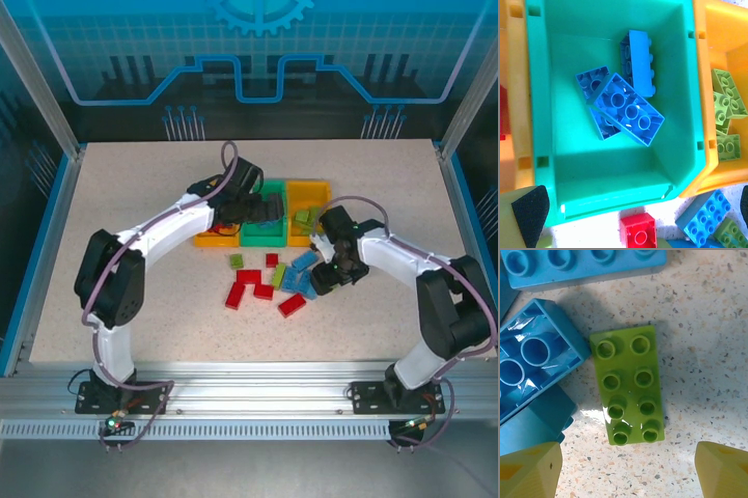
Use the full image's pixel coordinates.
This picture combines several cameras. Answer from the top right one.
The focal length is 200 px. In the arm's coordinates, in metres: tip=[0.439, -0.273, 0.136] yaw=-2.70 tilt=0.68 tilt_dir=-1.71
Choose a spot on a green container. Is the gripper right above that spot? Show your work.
Green container: pixel (540, 93)
Spot straight below the gripper: (598, 166)
Error right in the image ≈ -0.048 m
Error up in the image ≈ 0.053 m
Image right, in the arm's axes = (cos(yaw), sin(yaw)) = (cos(-2.70), sin(-2.70)) = (-0.904, -0.427)
Image up, in the arm's axes = (-sin(yaw), cos(yaw)) = (0.427, -0.904)
Move = error right × image right + error up × image up = -0.048 × (-0.904, -0.427) + 0.053 × (0.427, -0.904) = (0.066, -0.027) m
Goal = tip + move = (0.439, -0.273) + (0.066, -0.027) = (0.505, -0.300) m
Length of the move = √(0.066² + (-0.027)²) = 0.071 m
Lined up (within 0.02 m)? 0.071 ≥ 0.02, so no
